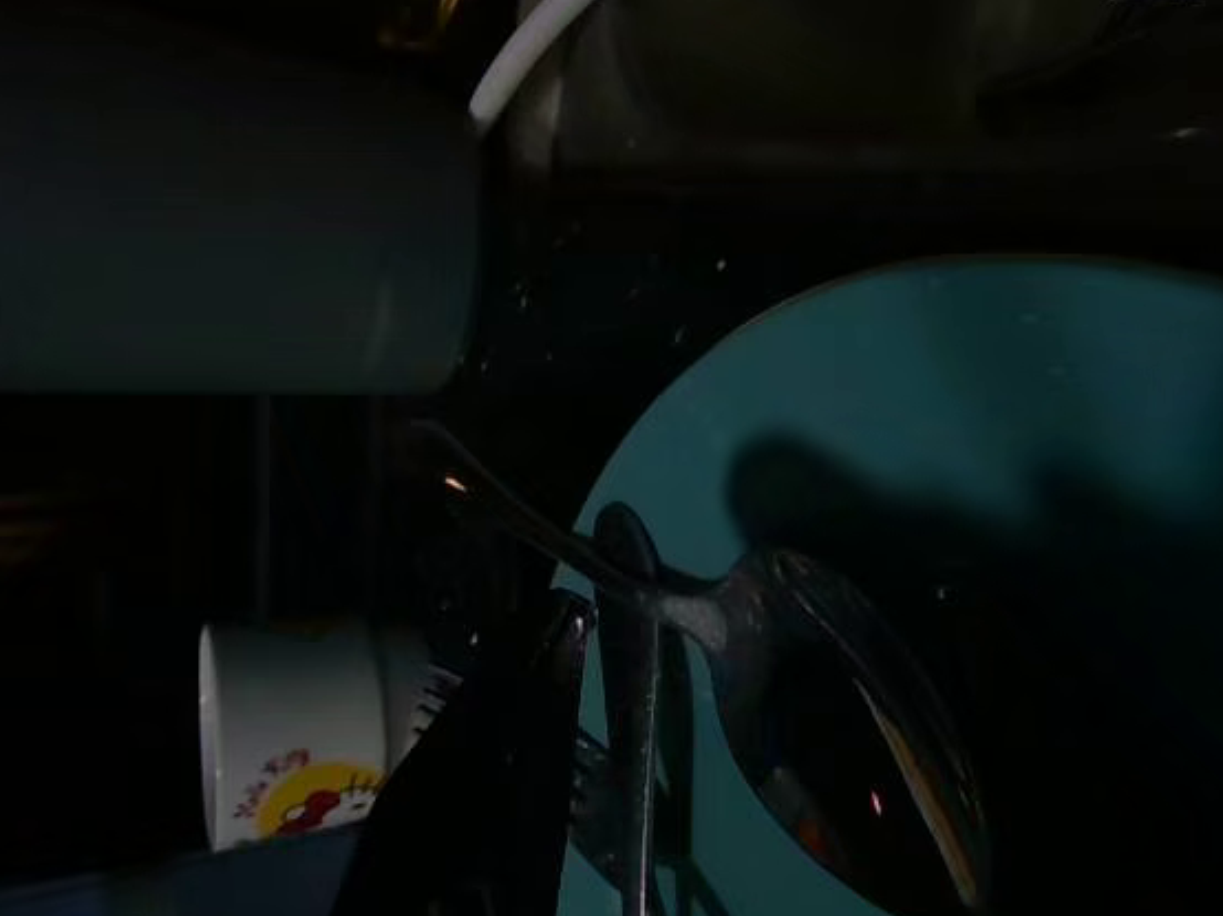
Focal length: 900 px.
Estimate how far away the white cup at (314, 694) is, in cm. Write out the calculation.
Real size ≈ 7.7 cm
Edge pixels: (311, 622), (321, 827)
Apparent size = √((321 − 311)² + (827 − 622)²) = 205 px
Distance from the camera = focal length × real size ÷ apparent size = 900 × 7.7 ÷ 205 = 33.8 cm
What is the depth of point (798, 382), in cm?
12.2
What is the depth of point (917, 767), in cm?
9.0
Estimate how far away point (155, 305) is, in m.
0.258
